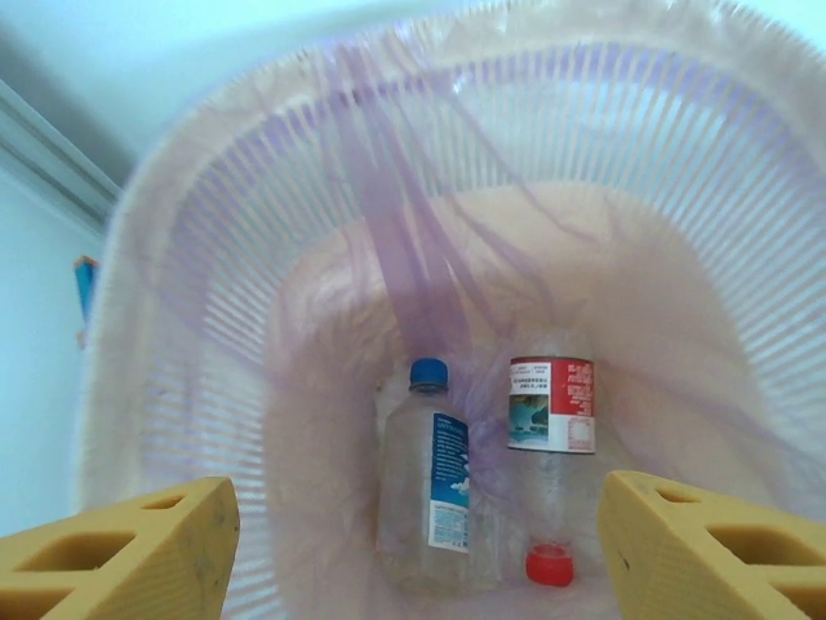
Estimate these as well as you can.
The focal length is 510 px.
Going by the photo, to move the blue cap at (429, 373) to where the bin at (195, 323) is, would you go right or left?
left
Would the fingertips undershoot the level of the bin at (195, 323) were the gripper moved 0.2 m forward along its axis? True or false?
false
Depth check: is the blue cap at (429, 373) closer to or farther from the camera than the bin at (195, 323) is? Answer closer or farther.
farther
